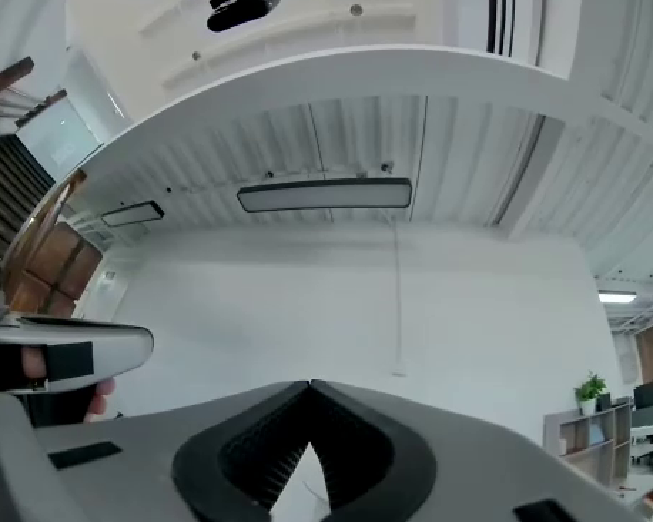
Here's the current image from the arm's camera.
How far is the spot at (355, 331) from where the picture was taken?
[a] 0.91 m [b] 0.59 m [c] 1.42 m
c
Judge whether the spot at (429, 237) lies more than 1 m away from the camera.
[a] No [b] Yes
b
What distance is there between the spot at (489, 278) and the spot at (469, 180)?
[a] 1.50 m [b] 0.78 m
b
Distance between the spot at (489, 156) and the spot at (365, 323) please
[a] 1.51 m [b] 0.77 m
a
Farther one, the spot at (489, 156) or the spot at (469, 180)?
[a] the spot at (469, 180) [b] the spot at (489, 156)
a
